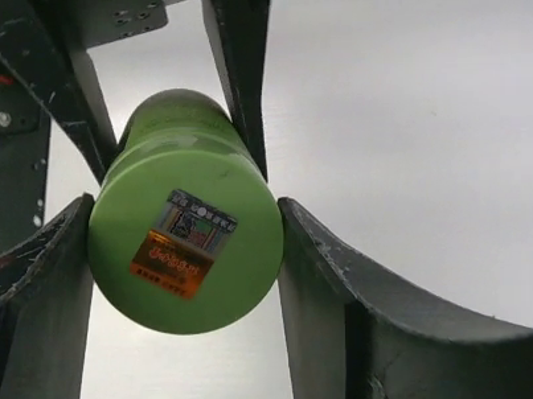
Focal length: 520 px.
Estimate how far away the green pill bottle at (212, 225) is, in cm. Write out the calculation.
Physical span ≈ 4.8 cm
Opposite edges: (105, 181), (282, 255)
Span in the image = √((282 − 105)² + (255 − 181)²) = 192 px
Depth = focal length × physical span / span in the image = 520 × 4.8 / 192 = 13.0 cm
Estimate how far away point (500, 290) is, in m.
0.420
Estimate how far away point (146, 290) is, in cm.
13.1
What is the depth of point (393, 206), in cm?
46.0
